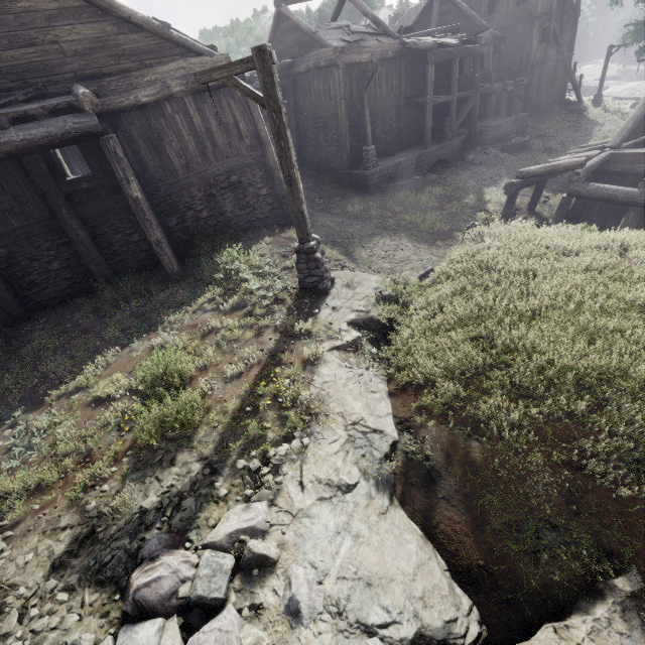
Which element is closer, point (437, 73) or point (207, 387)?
point (207, 387)

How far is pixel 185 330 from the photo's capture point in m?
7.63

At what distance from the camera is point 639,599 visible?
3.12m

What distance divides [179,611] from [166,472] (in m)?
1.71

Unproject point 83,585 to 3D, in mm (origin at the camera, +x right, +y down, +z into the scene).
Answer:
(-2685, 2945, 3617)

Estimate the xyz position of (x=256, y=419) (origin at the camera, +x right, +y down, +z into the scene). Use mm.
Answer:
(-1028, 1515, 5023)

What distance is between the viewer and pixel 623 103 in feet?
110

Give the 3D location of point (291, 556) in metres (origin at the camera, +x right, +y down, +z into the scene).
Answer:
(-0.34, 2.60, 3.58)

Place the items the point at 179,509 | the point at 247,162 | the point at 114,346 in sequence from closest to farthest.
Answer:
the point at 179,509, the point at 114,346, the point at 247,162

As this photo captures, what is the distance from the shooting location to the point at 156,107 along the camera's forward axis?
9961mm

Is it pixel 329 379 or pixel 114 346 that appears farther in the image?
pixel 114 346

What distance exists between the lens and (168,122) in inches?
403

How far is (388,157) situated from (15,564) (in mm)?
23601

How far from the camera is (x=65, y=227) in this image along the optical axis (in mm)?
9695

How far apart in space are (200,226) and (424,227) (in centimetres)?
1035

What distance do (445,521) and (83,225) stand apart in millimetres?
12073

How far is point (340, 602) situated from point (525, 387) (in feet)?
11.3

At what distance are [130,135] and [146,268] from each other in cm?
416

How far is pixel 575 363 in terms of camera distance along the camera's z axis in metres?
4.42

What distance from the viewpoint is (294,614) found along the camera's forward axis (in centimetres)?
319

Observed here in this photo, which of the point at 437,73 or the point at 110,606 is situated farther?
the point at 437,73

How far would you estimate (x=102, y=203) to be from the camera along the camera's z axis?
1012cm

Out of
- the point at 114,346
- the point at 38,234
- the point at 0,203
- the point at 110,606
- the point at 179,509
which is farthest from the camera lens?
the point at 38,234
